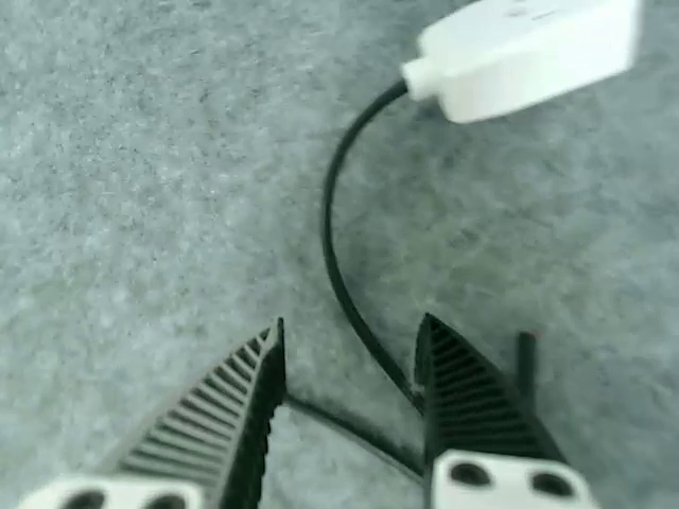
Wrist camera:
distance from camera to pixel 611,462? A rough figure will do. 5 inches
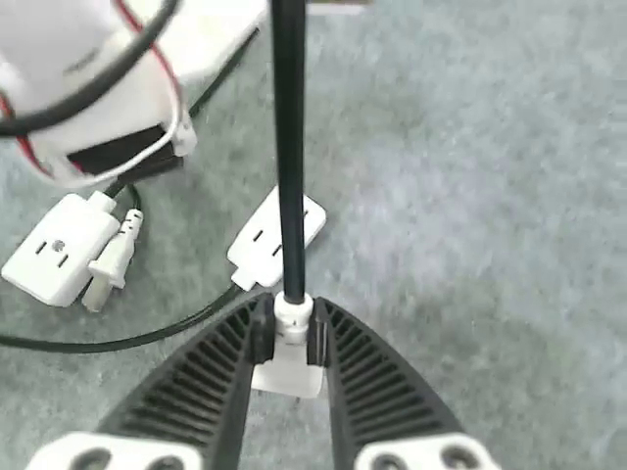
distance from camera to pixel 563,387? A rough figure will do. 10 inches
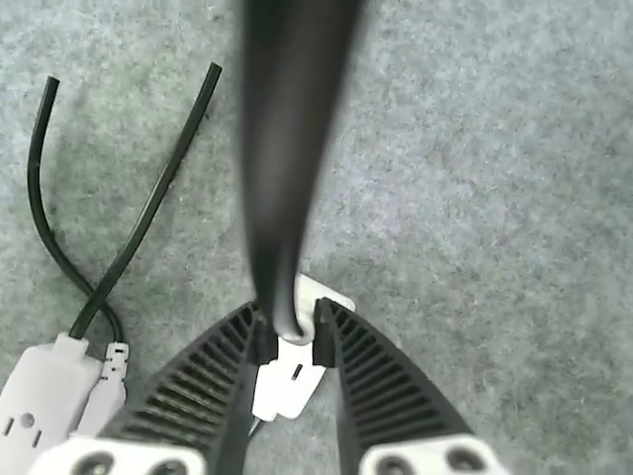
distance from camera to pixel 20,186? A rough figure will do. 9 inches
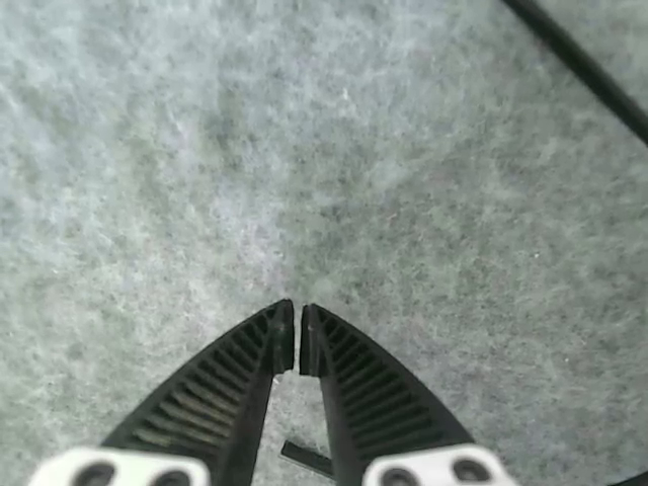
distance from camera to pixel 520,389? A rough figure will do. 5 inches
